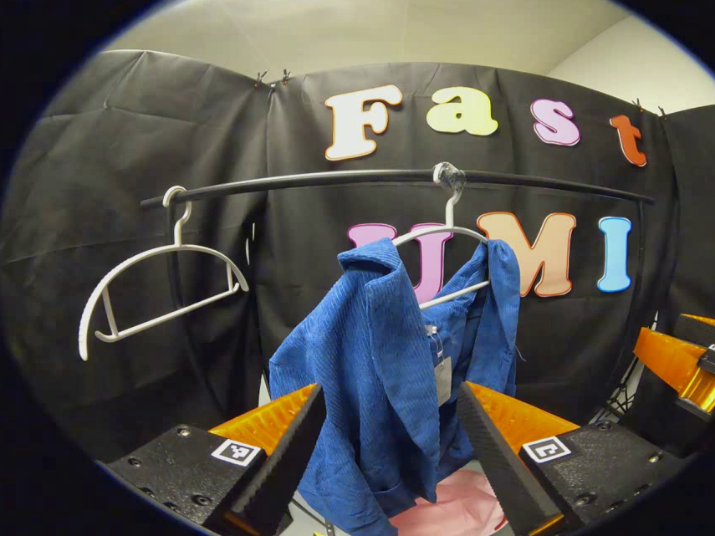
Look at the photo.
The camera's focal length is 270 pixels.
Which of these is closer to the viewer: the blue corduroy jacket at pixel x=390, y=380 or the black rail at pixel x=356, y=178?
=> the blue corduroy jacket
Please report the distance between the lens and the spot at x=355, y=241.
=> 766 mm
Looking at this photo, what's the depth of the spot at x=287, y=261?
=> 799 mm
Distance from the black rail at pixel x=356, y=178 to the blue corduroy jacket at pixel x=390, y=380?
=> 236 mm
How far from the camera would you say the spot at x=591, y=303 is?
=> 598 mm
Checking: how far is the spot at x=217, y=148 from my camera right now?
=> 657 mm
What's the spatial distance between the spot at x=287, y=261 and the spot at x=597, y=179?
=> 1066 mm
